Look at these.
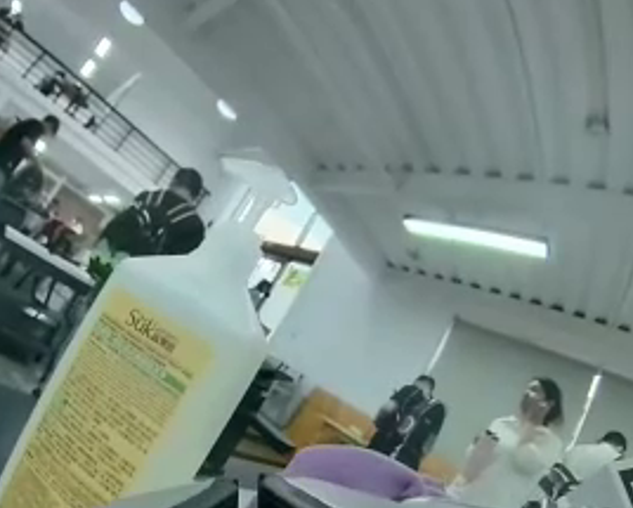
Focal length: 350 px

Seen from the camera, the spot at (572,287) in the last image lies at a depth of 3.15 m.
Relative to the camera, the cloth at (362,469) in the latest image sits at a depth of 0.20 m.
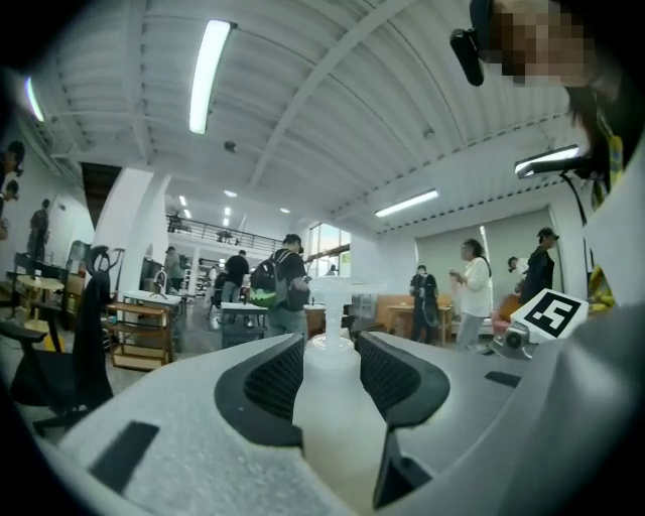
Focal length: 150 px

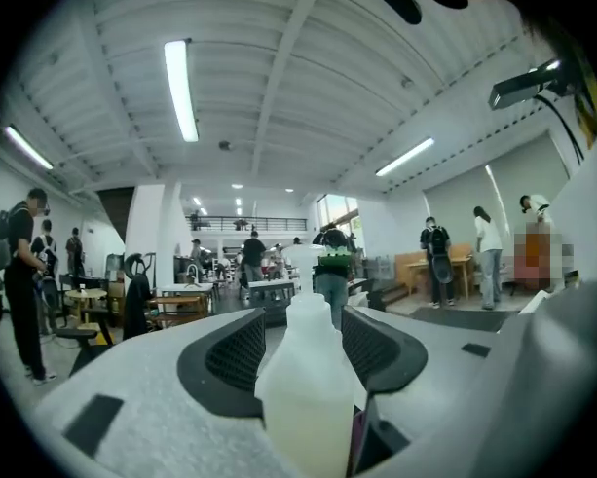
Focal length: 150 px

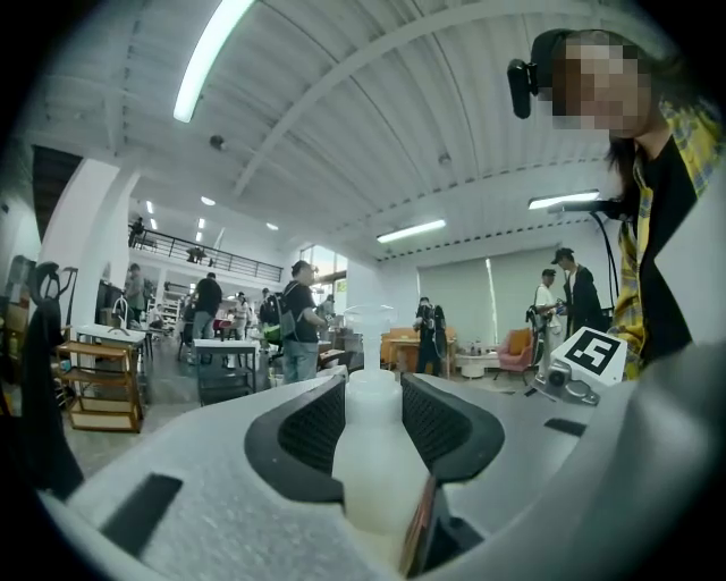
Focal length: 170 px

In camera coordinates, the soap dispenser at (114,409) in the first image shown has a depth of 0.15 m.
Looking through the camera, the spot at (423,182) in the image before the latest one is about 2.97 m away.
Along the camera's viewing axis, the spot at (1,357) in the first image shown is 1.67 m out.
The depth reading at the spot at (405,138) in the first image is 2.78 m.
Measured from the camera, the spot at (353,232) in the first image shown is 4.32 m away.
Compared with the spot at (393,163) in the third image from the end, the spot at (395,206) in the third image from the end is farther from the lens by 0.50 m.
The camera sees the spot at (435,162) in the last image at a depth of 1.70 m.
